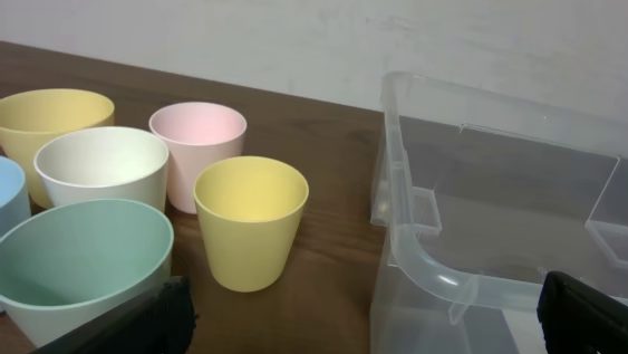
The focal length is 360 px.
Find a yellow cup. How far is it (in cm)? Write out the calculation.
Pixel: (251, 191)
Opposite edges: (220, 282), (262, 157)
Span in the image = sqrt((262 - 220)^2 + (282 - 157)^2) = 132 px
Physical span: about 9.9 cm
Depth = focal length * physical span / span in the image = 360 * 9.9 / 132 = 27.0 cm
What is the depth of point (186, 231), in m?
0.317
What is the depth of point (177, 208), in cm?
32.7
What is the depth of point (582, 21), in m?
0.544
